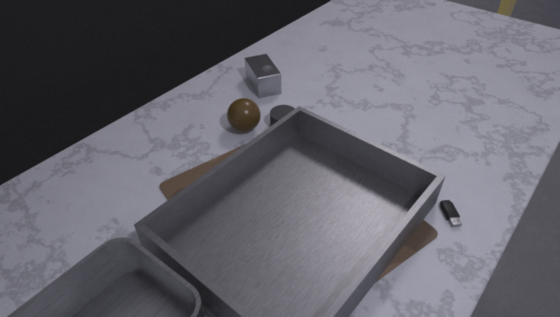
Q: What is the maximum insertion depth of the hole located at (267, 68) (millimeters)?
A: 8 mm
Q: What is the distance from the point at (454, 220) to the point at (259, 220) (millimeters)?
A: 253 mm
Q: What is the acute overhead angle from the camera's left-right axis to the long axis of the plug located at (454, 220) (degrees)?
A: 83°
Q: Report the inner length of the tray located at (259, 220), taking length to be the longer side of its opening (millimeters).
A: 289 mm
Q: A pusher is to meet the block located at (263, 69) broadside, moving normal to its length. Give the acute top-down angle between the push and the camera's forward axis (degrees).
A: 69°
